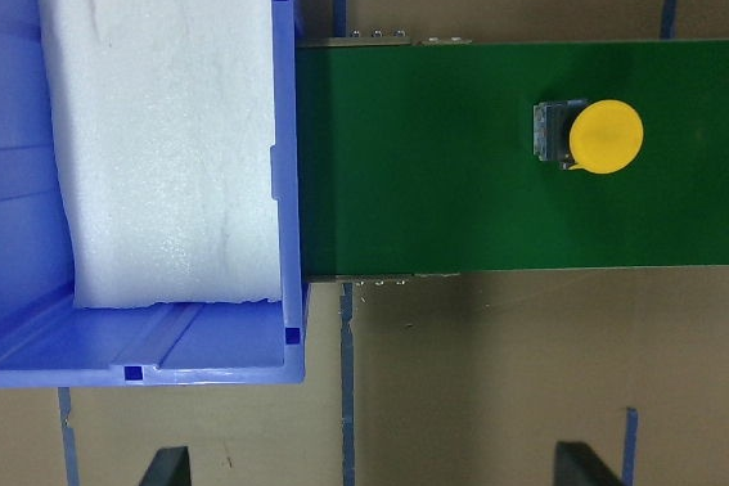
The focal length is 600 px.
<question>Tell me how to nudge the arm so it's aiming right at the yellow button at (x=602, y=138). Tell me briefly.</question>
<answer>Roughly 5.6 inches to the right and 3.8 inches up.</answer>
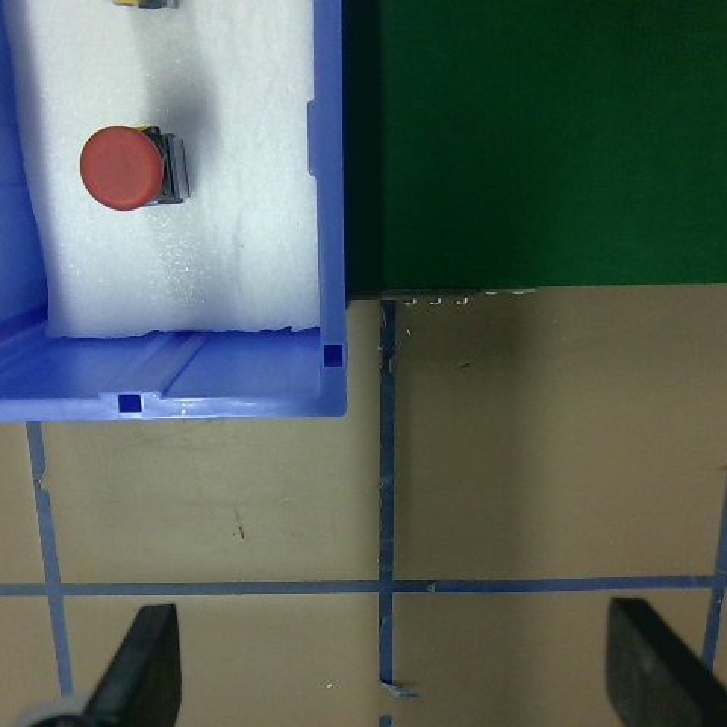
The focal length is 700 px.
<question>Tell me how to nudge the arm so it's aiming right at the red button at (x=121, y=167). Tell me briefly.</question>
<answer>Roughly 4.4 inches to the left and 5.1 inches up.</answer>
